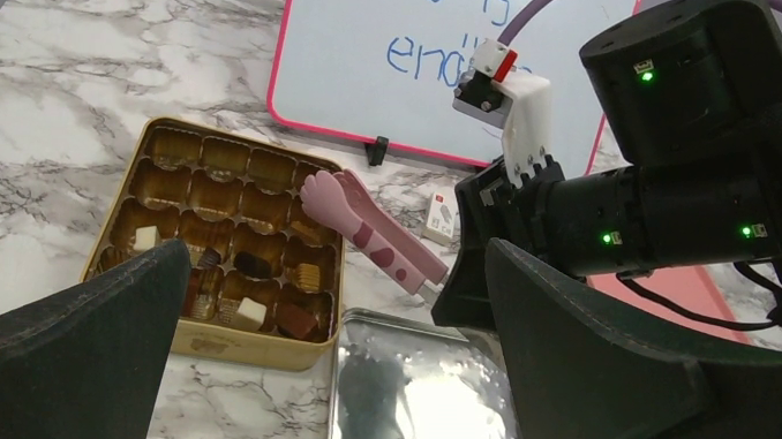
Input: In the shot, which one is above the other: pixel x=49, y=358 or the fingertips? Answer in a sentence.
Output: The fingertips appear above pixel x=49, y=358 in the shot.
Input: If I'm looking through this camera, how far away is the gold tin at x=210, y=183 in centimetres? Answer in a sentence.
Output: It's 42.4 cm away.
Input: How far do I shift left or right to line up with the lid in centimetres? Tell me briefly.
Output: Probably 6.0 cm right.
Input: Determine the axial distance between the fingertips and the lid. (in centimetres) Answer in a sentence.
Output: I'd say 5.6 cm.
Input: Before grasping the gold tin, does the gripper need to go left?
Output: Yep
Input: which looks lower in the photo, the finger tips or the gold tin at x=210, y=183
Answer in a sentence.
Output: In the photo, the finger tips appear lower than the gold tin at x=210, y=183.
